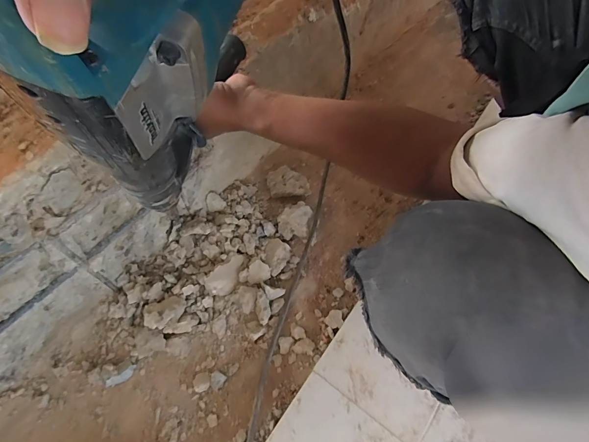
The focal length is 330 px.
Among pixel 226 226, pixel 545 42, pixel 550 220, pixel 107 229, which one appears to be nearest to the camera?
pixel 550 220

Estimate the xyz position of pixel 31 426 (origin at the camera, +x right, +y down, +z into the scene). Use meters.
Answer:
(-0.373, 0.292, 0.469)

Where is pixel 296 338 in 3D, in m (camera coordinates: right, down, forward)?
(0.003, 0.189, 0.530)

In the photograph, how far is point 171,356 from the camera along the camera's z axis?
51.9cm

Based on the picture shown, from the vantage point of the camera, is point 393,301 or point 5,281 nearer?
point 393,301

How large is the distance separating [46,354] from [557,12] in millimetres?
820

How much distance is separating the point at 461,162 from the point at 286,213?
0.371 meters

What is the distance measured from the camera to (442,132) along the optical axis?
0.311 metres

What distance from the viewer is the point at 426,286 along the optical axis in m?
0.190

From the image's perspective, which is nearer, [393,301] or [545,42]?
[393,301]

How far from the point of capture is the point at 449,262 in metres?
0.185

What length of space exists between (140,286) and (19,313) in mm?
156

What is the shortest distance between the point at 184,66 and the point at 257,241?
0.417 meters

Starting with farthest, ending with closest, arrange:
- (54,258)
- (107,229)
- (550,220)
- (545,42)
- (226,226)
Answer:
1. (226,226)
2. (107,229)
3. (54,258)
4. (545,42)
5. (550,220)

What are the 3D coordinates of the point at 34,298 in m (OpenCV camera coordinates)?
(-0.351, 0.104, 0.446)

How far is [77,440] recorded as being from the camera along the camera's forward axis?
46.5 centimetres

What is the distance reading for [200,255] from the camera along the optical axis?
0.582m

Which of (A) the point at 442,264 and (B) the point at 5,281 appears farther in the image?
(B) the point at 5,281

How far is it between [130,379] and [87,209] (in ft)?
0.864

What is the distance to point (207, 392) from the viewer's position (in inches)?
19.57

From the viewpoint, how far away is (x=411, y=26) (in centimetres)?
91.1

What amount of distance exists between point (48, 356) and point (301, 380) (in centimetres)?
38.9

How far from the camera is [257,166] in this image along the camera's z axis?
0.684 m
